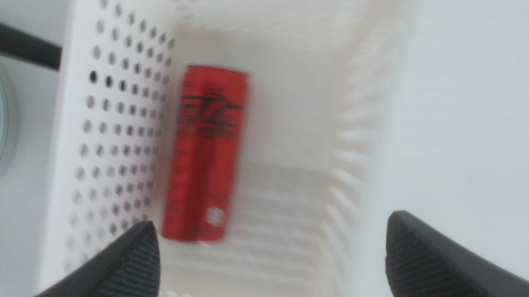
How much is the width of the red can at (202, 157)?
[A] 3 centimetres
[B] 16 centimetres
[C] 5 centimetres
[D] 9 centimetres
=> C
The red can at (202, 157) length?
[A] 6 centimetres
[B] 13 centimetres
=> B
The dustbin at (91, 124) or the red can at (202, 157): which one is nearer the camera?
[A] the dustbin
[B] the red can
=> A
